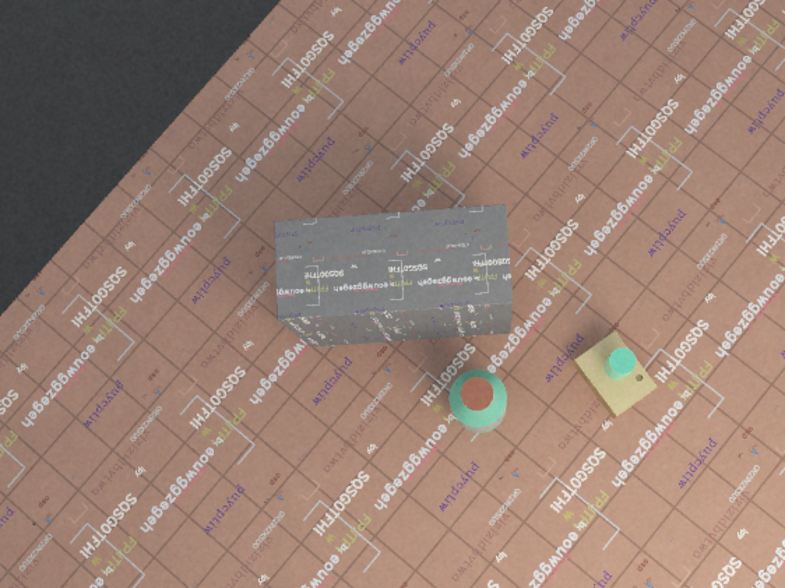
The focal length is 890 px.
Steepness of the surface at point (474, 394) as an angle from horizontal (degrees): 0
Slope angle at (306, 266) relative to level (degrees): 0
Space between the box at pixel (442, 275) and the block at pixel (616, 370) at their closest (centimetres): 7.2
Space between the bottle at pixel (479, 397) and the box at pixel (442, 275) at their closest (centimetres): 4.8
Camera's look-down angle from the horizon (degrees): 75
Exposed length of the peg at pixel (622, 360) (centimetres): 4.3
